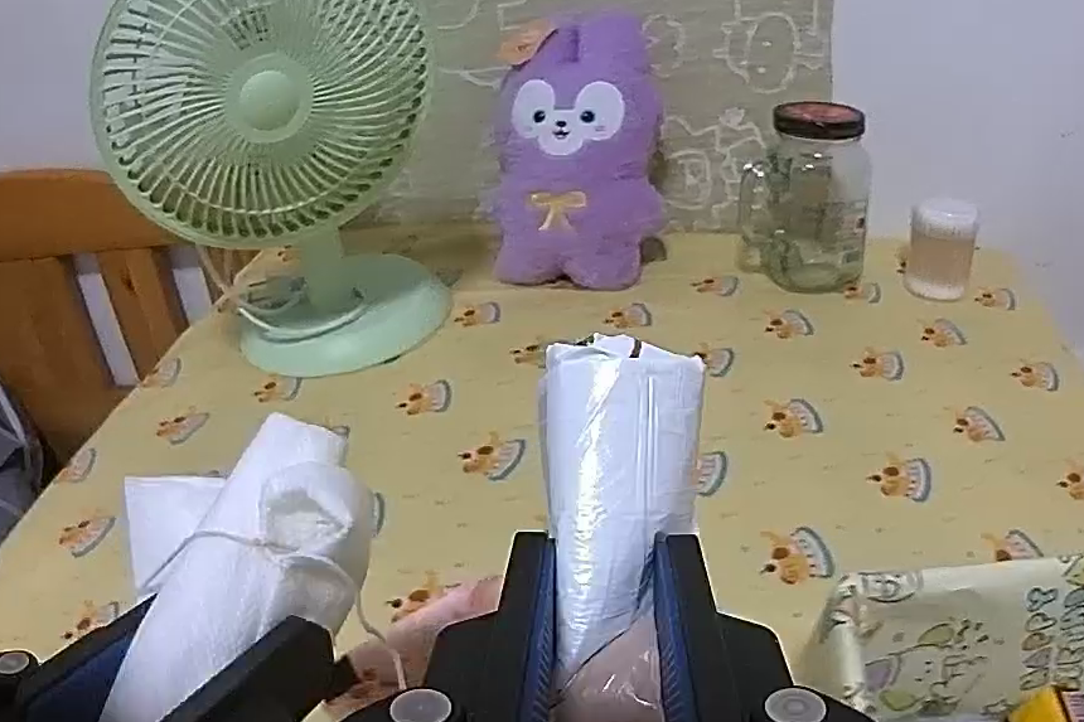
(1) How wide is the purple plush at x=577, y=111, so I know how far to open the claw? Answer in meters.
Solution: 0.123 m.
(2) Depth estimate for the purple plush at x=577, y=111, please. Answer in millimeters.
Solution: 581 mm.
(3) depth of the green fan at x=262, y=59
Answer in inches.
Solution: 15.0 in.
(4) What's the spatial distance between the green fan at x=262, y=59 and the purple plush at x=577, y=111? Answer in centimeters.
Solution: 26.4 cm.
